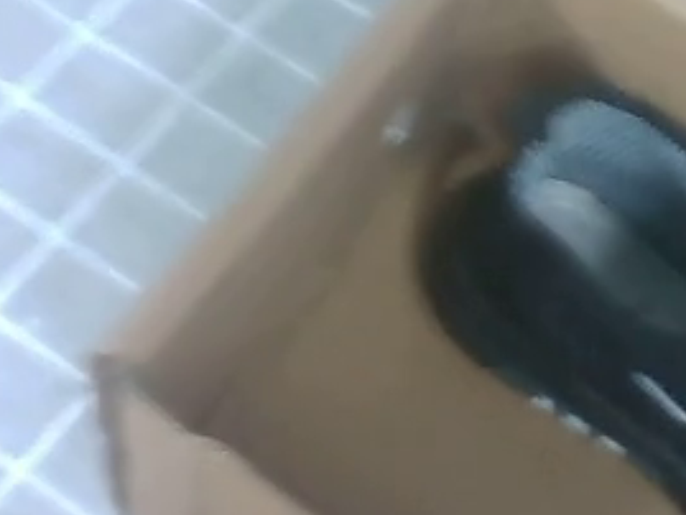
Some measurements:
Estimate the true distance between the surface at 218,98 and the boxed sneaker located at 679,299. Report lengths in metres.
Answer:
Around 0.201 metres.
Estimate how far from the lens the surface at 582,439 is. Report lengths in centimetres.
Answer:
Around 55.7 centimetres.
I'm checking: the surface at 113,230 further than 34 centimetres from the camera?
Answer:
Yes.
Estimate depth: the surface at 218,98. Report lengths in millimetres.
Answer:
Around 618 millimetres.
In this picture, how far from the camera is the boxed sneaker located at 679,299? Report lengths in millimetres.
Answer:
Around 552 millimetres.
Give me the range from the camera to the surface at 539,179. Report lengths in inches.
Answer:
Around 22.3 inches.
